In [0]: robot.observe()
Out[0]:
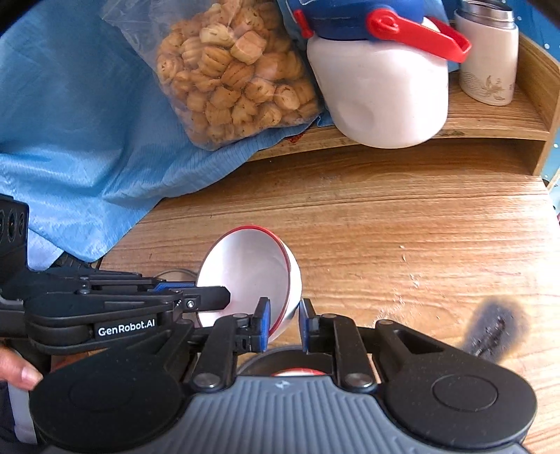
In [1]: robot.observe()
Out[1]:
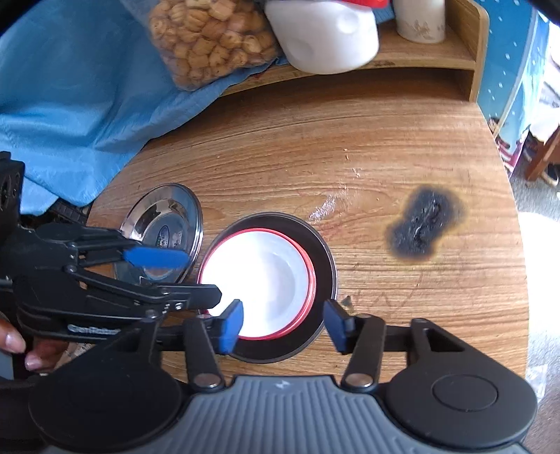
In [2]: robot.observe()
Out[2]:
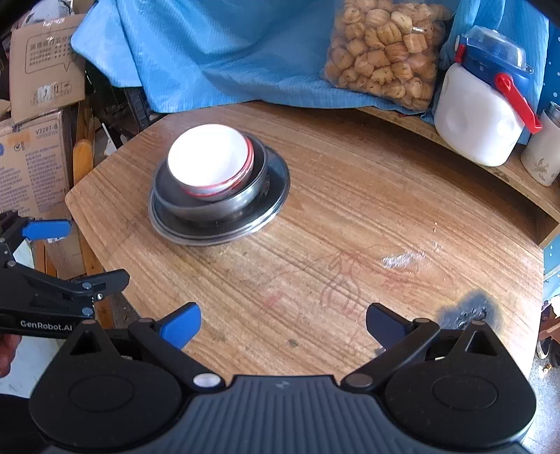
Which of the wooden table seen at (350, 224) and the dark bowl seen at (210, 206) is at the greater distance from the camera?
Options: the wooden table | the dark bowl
the wooden table
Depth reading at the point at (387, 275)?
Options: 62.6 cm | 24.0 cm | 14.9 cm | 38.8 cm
24.0 cm
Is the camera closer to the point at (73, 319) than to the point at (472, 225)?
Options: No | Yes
Yes
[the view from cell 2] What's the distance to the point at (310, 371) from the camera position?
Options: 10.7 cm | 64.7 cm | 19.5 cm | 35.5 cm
19.5 cm
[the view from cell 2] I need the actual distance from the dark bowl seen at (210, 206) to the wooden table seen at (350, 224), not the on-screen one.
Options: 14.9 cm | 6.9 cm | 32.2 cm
14.9 cm
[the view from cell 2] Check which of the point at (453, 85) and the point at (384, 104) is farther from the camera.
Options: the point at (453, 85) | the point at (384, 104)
the point at (384, 104)
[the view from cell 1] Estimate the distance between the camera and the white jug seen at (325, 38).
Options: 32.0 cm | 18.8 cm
18.8 cm
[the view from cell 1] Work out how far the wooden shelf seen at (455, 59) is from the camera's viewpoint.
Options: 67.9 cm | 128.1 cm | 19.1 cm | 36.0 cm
19.1 cm
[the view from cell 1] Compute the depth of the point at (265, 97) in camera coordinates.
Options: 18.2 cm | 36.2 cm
36.2 cm
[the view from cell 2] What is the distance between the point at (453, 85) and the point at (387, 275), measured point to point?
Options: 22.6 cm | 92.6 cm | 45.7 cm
22.6 cm
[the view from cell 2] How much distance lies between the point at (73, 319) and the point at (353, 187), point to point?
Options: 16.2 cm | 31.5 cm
31.5 cm
